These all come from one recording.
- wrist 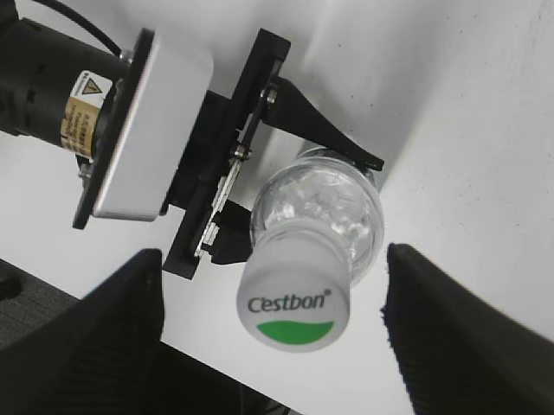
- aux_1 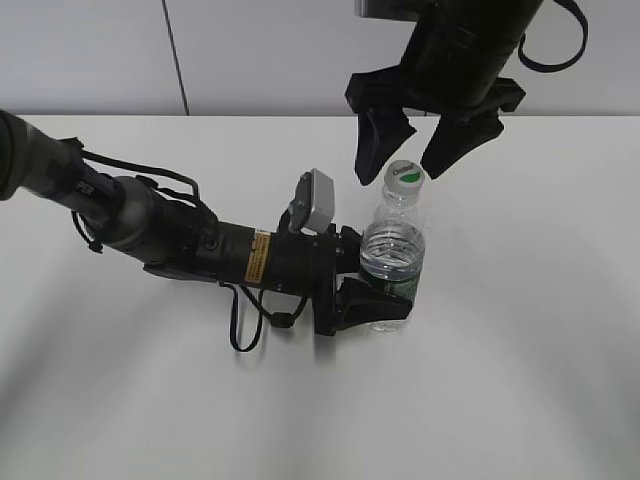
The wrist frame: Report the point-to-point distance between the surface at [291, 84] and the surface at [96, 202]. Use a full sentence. Measured point to point, the surface at [291, 84] and the surface at [96, 202] are 4.4 inches apart.
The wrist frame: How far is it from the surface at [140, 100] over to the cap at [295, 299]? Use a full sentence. distance from the surface at [140, 100] to the cap at [295, 299] is roughly 3.4 inches
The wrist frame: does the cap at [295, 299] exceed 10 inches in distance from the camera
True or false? false
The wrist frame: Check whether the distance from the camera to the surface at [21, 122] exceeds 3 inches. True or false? true
